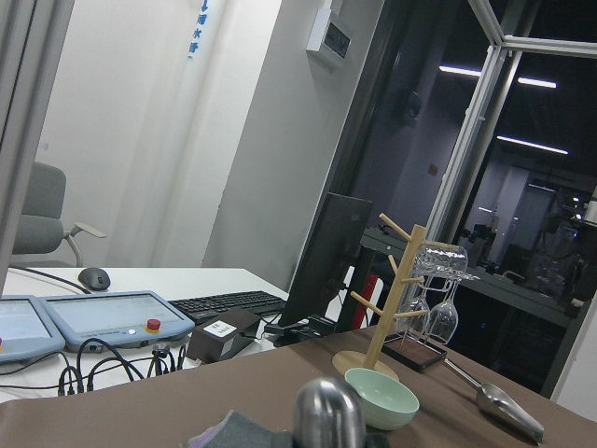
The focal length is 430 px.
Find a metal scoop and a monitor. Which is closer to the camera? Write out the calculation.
Metal scoop: at (494, 401), depth ≈ 91.6 cm
Monitor: at (334, 242), depth ≈ 108.3 cm
Compare the depths: 91.6 < 108.3
Answer: metal scoop
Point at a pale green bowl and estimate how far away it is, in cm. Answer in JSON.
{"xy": [401, 403], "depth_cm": 77.2}
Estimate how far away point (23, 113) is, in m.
0.393
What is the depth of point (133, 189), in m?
2.684
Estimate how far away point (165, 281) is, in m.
1.385
